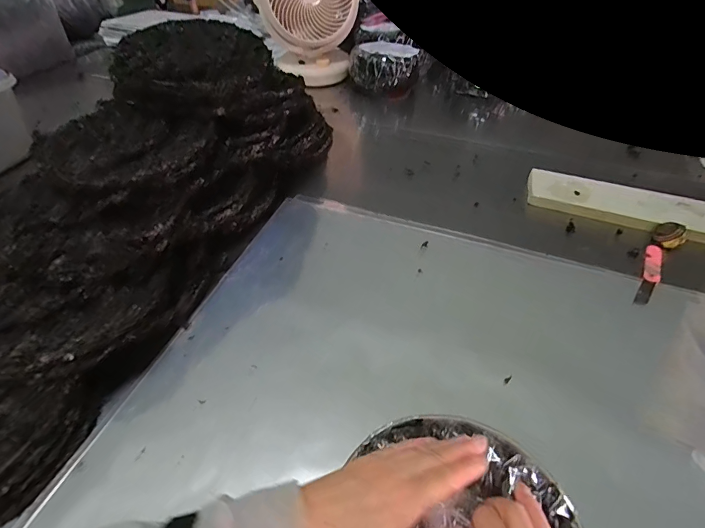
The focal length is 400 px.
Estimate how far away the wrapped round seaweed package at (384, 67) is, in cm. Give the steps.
Edge pixels: (349, 67), (418, 67)
True size parallel to the image plane: about 18.0 cm
Size in the image = 418 - 349 = 69 px
Distance from the camera = focal length * true size / size in the image = 400 * 18.0 / 69 = 104.3 cm
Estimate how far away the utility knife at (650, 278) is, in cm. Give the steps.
Edge pixels: (656, 245), (643, 305)
True size parallel to the image plane: about 8.9 cm
Size in the image = sqrt((656 - 643)^2 + (305 - 245)^2) = 61 px
Distance from the camera = focal length * true size / size in the image = 400 * 8.9 / 61 = 58.4 cm
